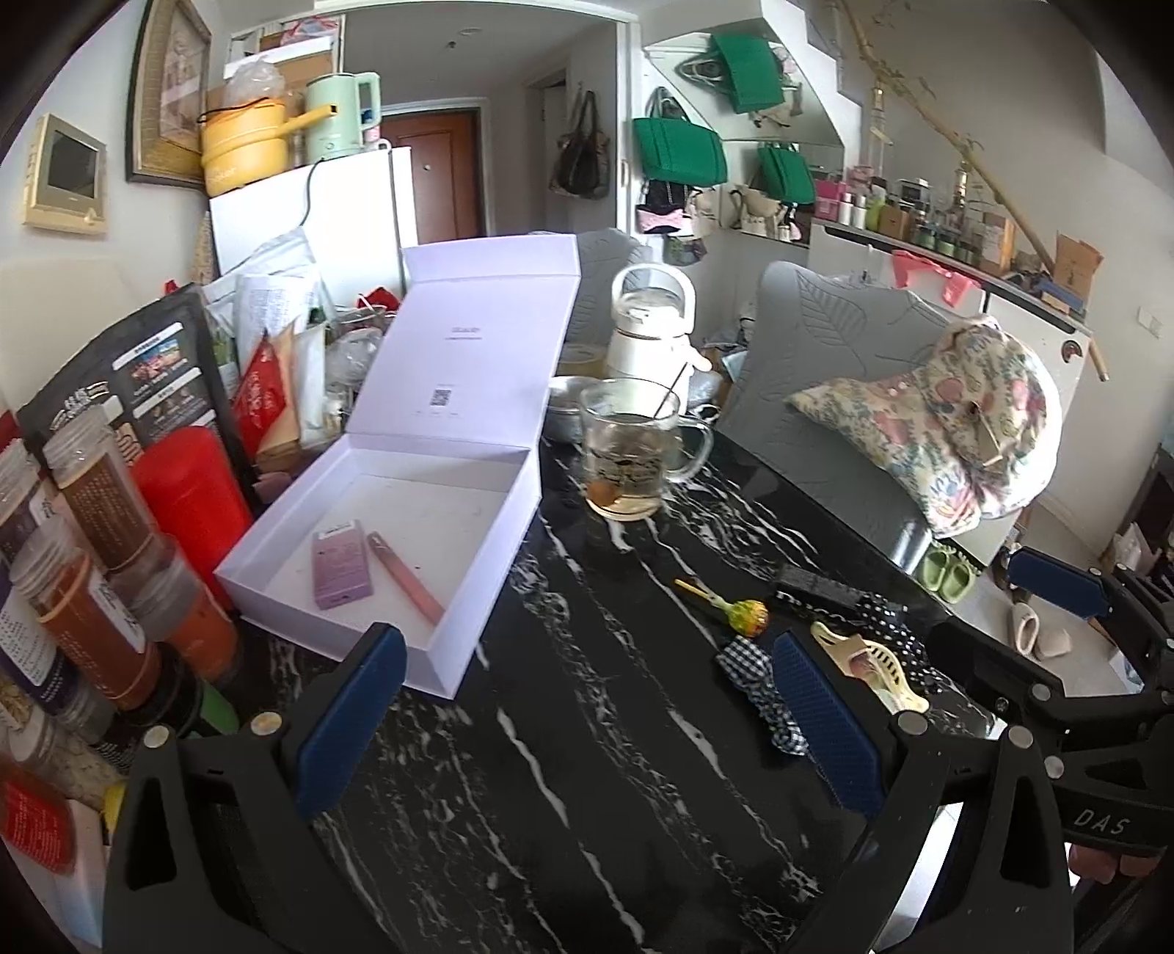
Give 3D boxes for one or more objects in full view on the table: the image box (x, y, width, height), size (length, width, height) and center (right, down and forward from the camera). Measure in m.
- yellow flower lollipop: [674, 579, 95, 59]; [0.073, 0.020, 0.026]; [0.097, 0.100, 0.311] m

